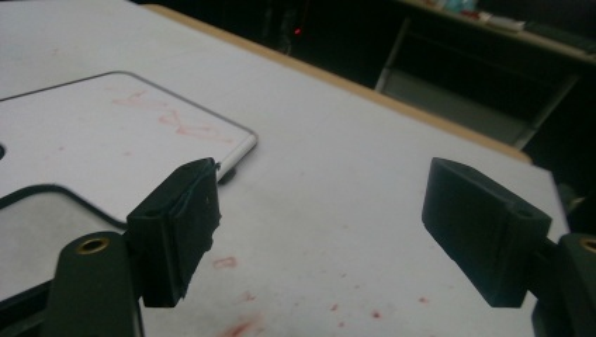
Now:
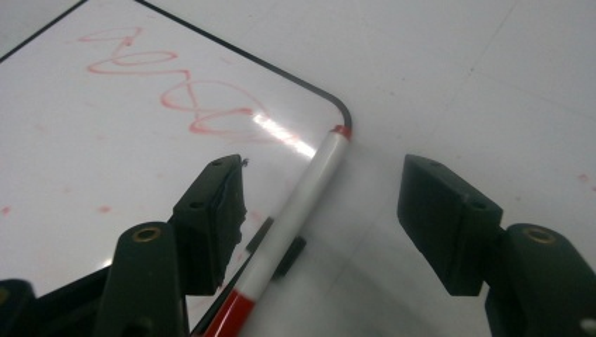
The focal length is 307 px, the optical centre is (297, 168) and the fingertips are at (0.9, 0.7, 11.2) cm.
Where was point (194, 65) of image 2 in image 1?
[178, 109]
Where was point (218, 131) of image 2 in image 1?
[193, 134]
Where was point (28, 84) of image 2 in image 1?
[72, 101]
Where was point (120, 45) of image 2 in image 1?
[132, 95]
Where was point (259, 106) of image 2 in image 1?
[214, 128]
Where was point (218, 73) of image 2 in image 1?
[191, 114]
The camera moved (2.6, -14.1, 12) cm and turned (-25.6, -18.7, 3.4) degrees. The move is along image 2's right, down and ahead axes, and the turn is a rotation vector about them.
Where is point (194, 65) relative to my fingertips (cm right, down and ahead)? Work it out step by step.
Same point in image 1: (178, 109)
Lens distortion: small
Corrected for the turn = (178, 109) rotated by (25.6, 18.7, -3.4) degrees = (265, -42)
Disparity in y = -42 - 65 = -107 px
Pixels from centre = -42 - 168 = -210 px
Depth = (focal length * move down - pixels from centre * move ahead) / disparity = (307 * (-14.1) - (-210) * 12) / (-107) = (-4328.7 - (-2520)) / (-107) = -1808.7 / (-107) = 16.9 cm
Right of the camera = (x - centre x) * depth / focal length = (194 - 297) * 16.9 / 307 = -5.7 cm
Down from the camera = (y - centre y) * depth / focal length = (65 - 168) * 16.9 / 307 = -5.7 cm
Offset = (right, down, depth) - fingertips = (-5.7, -5.7, 16.9) - (0.9, 0.7, 11.2) = (-6.6, -6.4, 5.7) cm
Would the fingertips close on that exact spot? no
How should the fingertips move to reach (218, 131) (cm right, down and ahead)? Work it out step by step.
Same point in image 1: (193, 134)
Lens distortion: small
Corrected for the turn = (193, 134) rotated by (25.6, 18.7, -3.4) degrees = (284, -13)
Disparity in y = -13 - 131 = -144 px
Pixels from centre = -13 - 168 = -181 px
Depth = (focal length * move down - pixels from centre * move ahead) / disparity = (307 * (-14.1) - (-181) * 12) / (-144) = (-4328.7 - (-2172)) / (-144) = -2156.7 / (-144) = 15.0 cm
Right of the camera = (x - centre x) * depth / focal length = (218 - 297) * 15.0 / 307 = -3.9 cm
Down from the camera = (y - centre y) * depth / focal length = (131 - 168) * 15.0 / 307 = -1.8 cm
Offset = (right, down, depth) - fingertips = (-3.9, -1.8, 15.0) - (0.9, 0.7, 11.2) = (-4.8, -2.5, 3.8) cm
Would the fingertips close on that exact spot? no
